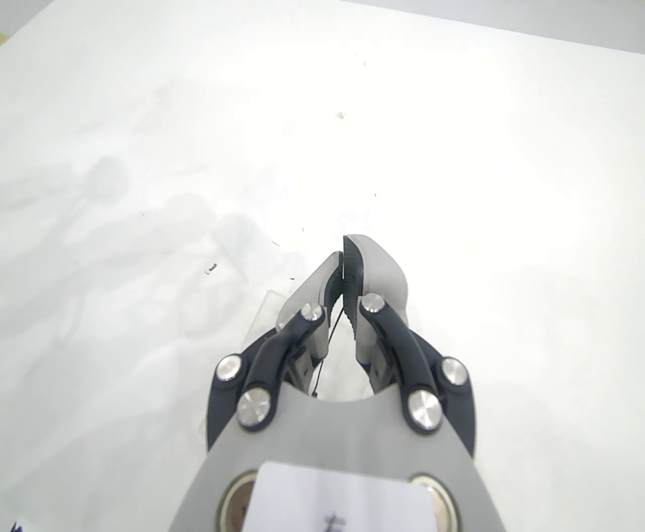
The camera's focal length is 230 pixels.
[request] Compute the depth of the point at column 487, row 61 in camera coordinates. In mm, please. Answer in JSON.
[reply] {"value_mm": 256}
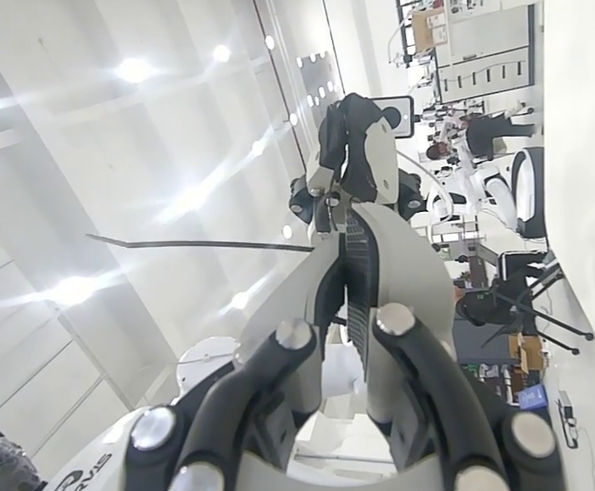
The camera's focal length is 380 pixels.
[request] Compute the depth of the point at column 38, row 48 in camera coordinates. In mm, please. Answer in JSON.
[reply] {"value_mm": 6149}
